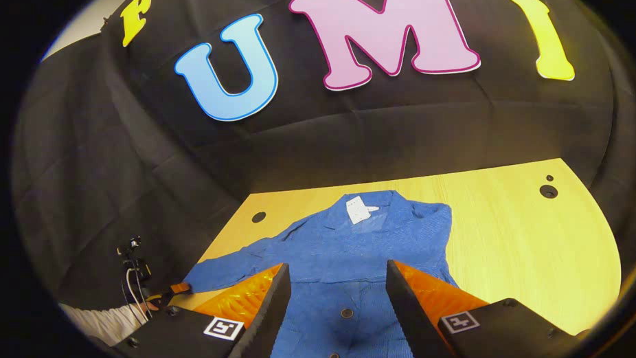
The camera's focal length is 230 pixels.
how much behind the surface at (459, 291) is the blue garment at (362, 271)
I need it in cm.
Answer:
Looks like 31.4 cm.
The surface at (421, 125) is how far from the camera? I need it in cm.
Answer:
Roughly 48.3 cm from the viewpoint.
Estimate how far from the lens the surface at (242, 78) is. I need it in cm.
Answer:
It's 52.7 cm away.
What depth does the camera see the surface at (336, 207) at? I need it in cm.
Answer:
About 60.2 cm from the camera.
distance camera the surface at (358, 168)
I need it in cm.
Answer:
It's about 64.2 cm away.
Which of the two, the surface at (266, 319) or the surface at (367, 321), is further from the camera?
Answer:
Probably the surface at (367, 321).
